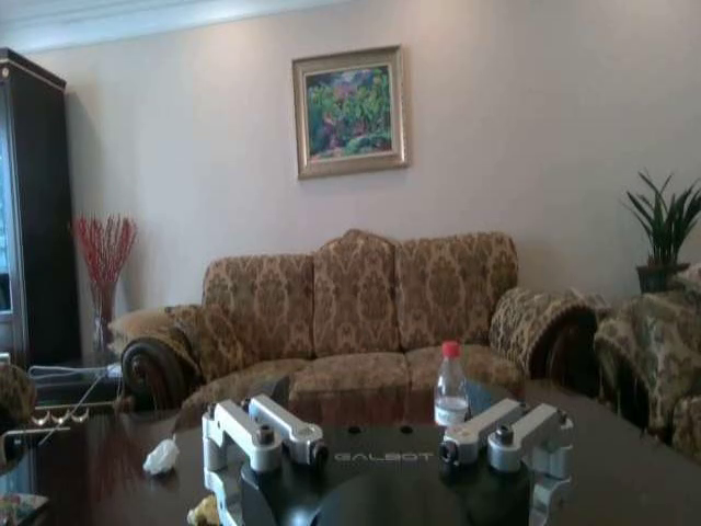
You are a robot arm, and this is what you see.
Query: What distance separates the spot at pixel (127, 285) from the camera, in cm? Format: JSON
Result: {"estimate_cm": 268.0}
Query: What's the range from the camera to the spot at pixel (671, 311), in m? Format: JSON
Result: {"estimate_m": 1.266}
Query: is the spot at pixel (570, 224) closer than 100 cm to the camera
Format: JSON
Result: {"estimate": false}
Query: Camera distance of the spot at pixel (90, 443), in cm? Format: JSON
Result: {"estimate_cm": 104.1}
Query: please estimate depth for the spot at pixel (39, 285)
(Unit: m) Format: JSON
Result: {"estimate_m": 2.416}
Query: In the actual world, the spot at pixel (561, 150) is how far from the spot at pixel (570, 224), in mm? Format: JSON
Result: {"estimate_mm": 383}
